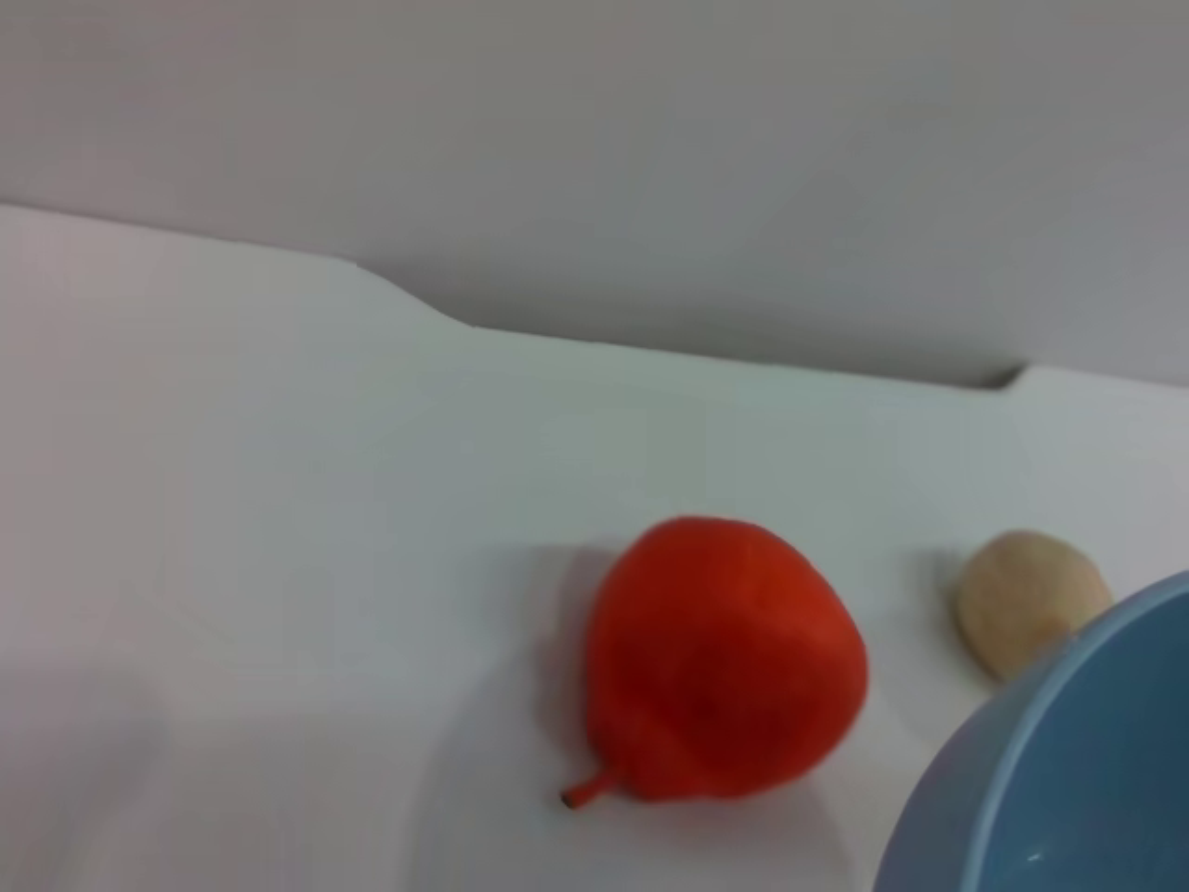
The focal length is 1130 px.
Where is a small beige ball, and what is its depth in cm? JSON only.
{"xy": [1030, 590], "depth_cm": 42.3}
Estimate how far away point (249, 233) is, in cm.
38.7
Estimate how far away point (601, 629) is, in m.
0.328
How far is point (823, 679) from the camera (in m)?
0.315
